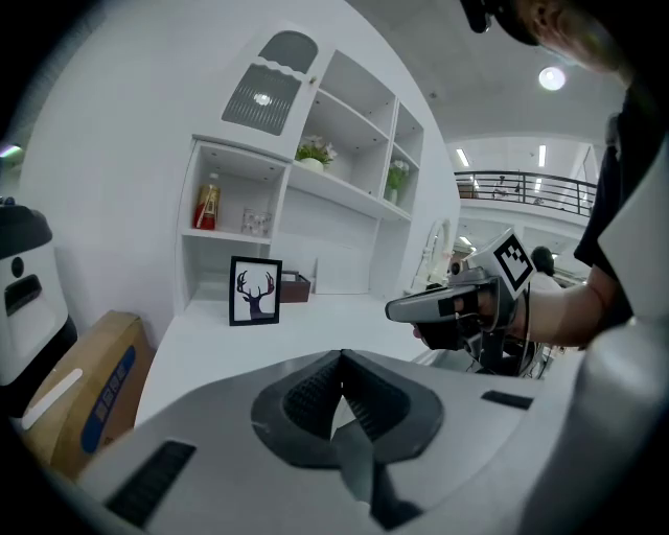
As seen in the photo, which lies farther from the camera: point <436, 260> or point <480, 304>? point <436, 260>
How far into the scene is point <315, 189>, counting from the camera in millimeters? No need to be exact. 654 millimeters
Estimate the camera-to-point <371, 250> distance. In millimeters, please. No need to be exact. 1044 millimeters
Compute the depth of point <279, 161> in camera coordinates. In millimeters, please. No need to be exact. 400 millimeters
